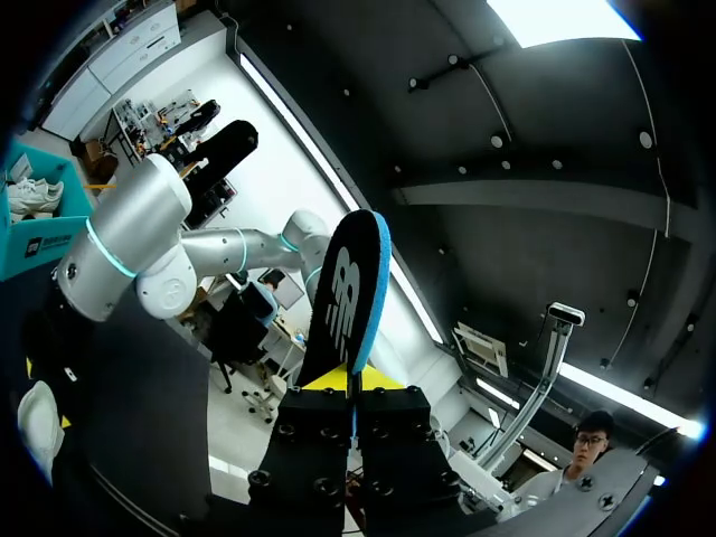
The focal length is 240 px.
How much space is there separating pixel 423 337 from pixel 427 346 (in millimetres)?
297

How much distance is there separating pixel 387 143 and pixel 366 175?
551 mm

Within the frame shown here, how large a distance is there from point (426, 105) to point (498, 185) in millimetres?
1175

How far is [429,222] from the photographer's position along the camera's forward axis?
11.555ft

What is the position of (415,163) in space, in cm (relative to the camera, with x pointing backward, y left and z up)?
(-277.3, -77.4, 143.7)

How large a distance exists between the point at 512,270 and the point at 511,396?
8.990 ft

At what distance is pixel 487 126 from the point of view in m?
1.62

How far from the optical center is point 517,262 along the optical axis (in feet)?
7.92

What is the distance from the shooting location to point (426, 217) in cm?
348.5

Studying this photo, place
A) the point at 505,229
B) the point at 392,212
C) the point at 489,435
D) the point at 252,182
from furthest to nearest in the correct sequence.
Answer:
the point at 489,435 → the point at 392,212 → the point at 252,182 → the point at 505,229

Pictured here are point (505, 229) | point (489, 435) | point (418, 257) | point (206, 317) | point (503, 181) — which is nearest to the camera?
point (503, 181)

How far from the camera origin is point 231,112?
7.633ft

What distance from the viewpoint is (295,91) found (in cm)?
235.9

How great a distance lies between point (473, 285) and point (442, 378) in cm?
226.7

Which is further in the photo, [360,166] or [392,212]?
[392,212]

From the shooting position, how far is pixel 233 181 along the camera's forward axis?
102.24 inches

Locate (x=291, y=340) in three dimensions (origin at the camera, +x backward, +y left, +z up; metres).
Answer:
(-2.791, 0.805, -0.826)

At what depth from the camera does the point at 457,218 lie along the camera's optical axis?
295.2cm

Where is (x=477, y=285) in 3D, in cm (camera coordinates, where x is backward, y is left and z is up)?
(-343.1, -193.3, -18.4)

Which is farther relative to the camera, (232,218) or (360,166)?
(360,166)

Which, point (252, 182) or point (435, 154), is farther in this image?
point (252, 182)

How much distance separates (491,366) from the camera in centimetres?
341.2

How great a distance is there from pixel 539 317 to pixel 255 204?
4124 millimetres
